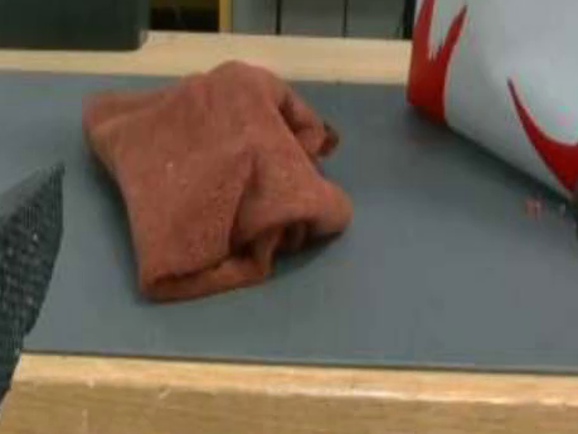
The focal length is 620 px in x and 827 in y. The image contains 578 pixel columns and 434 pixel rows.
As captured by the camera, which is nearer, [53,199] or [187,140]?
[53,199]

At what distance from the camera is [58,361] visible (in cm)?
21.3

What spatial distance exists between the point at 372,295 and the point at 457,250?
60mm

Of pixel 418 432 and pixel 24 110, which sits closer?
pixel 418 432

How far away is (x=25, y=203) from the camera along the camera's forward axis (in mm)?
104

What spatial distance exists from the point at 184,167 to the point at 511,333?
0.142 metres

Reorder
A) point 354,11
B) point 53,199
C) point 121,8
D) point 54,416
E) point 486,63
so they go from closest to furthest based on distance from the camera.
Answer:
point 53,199 → point 54,416 → point 486,63 → point 121,8 → point 354,11

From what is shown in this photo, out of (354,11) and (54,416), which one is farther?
(354,11)

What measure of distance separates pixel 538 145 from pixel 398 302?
16.6 cm

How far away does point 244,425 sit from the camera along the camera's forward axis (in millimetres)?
213

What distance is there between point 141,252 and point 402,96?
1.207 feet

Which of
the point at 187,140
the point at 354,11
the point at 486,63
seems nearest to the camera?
the point at 187,140

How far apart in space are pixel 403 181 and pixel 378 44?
47.1cm

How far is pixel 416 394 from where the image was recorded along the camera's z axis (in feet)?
0.695

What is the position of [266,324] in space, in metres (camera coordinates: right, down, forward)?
(-0.009, 0.030, 0.235)

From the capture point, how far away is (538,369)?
0.223m

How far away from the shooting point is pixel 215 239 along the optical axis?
249 mm

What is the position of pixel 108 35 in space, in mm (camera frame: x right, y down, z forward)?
(-213, -161, 703)

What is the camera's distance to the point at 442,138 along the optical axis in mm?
450

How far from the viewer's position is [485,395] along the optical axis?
0.698ft

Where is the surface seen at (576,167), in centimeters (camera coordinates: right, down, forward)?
(15.6, -2.1, 33.9)

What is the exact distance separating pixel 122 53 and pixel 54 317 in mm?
515

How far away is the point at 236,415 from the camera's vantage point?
0.212 m
